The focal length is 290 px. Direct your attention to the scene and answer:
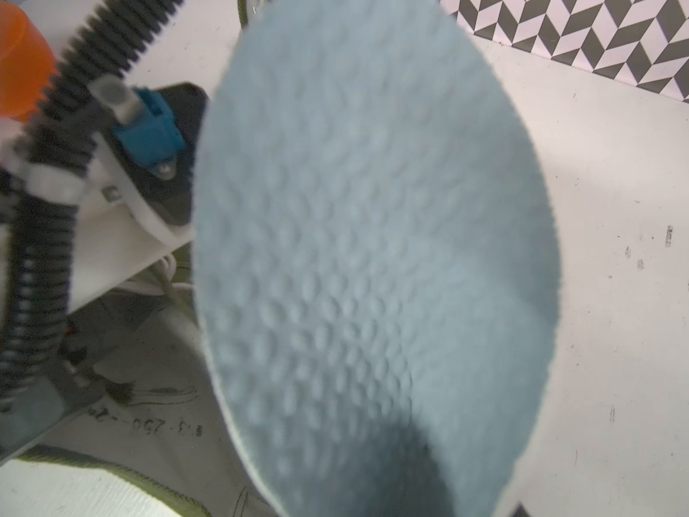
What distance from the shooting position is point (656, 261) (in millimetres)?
219

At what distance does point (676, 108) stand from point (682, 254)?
0.171 metres

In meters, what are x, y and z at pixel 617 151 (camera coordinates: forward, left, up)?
(0.269, -0.278, 0.102)

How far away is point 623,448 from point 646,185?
0.226 meters

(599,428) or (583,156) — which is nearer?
(599,428)

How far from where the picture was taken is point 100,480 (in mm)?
208

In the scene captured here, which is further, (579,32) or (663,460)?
(579,32)

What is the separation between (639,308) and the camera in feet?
0.674

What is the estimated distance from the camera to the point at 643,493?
0.159 meters

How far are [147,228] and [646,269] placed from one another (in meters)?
0.337

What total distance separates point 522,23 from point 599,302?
0.291 metres

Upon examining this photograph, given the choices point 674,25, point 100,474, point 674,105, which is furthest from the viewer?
point 674,105

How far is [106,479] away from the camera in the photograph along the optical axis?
8.16 inches

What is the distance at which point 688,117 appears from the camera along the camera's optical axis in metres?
0.273

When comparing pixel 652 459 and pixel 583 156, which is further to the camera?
pixel 583 156

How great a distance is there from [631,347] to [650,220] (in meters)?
0.119

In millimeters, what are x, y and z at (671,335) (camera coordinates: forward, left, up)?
(195, -250, -55)

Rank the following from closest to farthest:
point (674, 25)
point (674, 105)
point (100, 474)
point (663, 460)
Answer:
1. point (663, 460)
2. point (100, 474)
3. point (674, 25)
4. point (674, 105)

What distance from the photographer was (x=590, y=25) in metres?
0.275

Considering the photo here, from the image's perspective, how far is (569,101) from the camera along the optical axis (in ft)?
0.977

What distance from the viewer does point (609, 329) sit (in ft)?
0.661

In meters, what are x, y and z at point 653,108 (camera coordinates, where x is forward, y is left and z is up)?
(0.282, -0.333, 0.152)

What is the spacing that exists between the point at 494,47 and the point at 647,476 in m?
0.404
